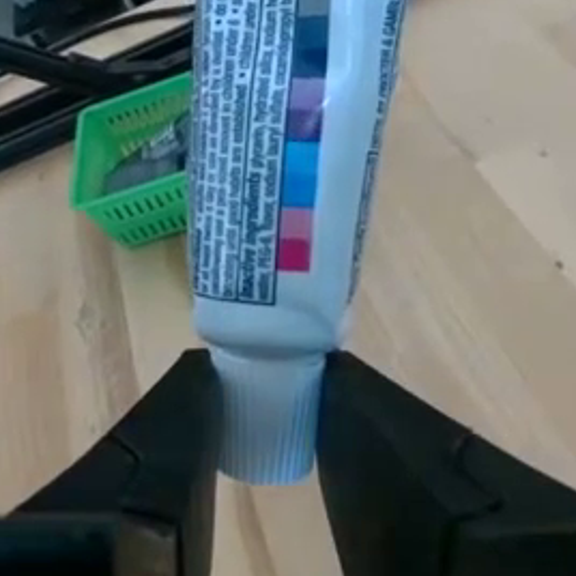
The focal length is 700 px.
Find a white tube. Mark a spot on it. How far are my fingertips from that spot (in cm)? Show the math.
Where the fingertips would meet: pixel (262, 381), depth ≈ 10.9 cm
White tube: pixel (286, 104), depth ≈ 8.6 cm
Forward = object depth − fingertip depth = 8.6 − 10.9 = -2.3 cm
Right of the fingertips ≈ 0.1 cm
Down from the fingertips ≈ -3.8 cm
Straight-line distance = √(forward² + right² + down²) = √((-2.3)² + 0.1² + (-3.8)²) = 4.4 cm
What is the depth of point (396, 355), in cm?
36.1
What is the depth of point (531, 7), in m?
0.510
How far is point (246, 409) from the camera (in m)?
0.099
